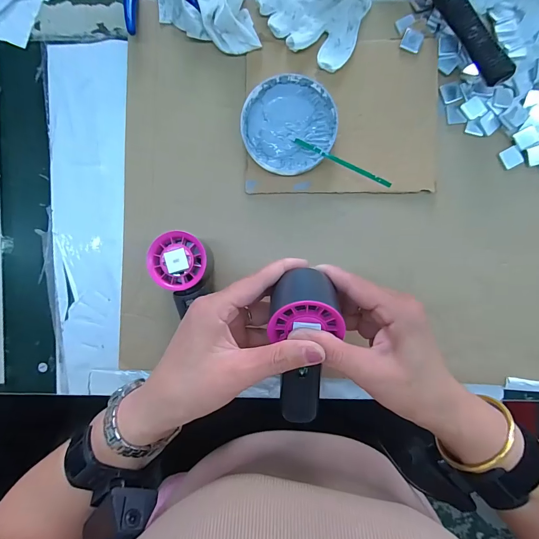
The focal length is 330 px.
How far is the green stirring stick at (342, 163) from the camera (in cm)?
33.8
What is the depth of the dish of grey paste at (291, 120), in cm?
35.5
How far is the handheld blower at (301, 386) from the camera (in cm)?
29.0
